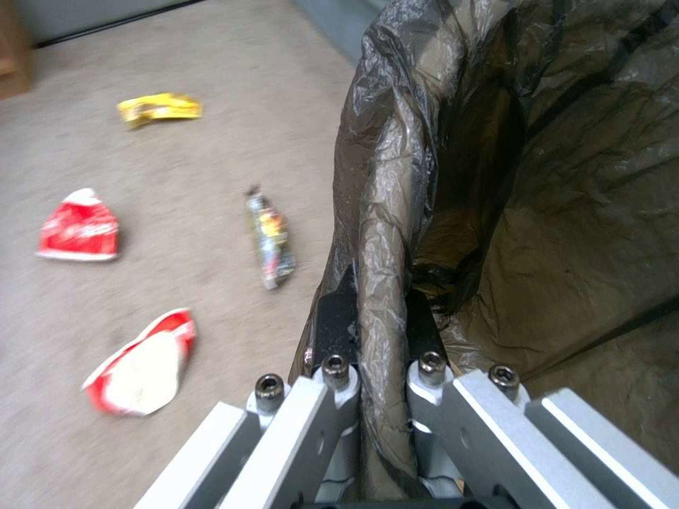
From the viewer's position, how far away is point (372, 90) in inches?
5.12
